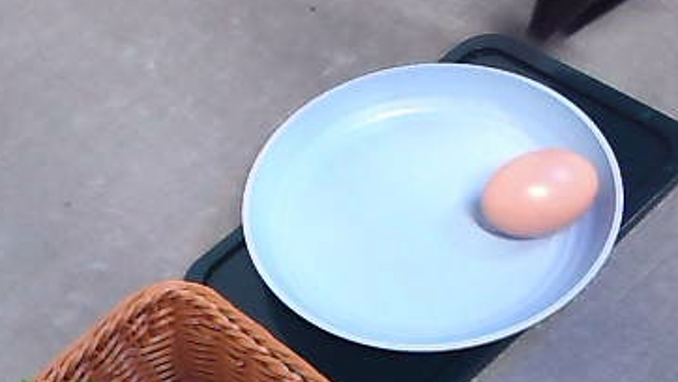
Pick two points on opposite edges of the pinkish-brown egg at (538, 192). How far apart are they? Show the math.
Real span ≈ 4.7 cm
Edges: (526, 153), (552, 233)
Span in pixels = sqrt((552 - 526)^2 + (233 - 153)^2) = 84 px
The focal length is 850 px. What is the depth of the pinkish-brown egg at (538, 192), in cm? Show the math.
Distance from the camera = focal length * real span / span in pixels = 850 * 4.7 / 84 = 47.6 cm
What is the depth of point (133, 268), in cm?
52.9
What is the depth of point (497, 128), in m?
0.51
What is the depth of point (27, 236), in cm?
56.6
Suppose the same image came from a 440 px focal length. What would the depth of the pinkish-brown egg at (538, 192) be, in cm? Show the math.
Distance from the camera = focal length * real span / span in pixels = 440 * 4.7 / 84 = 24.6 cm
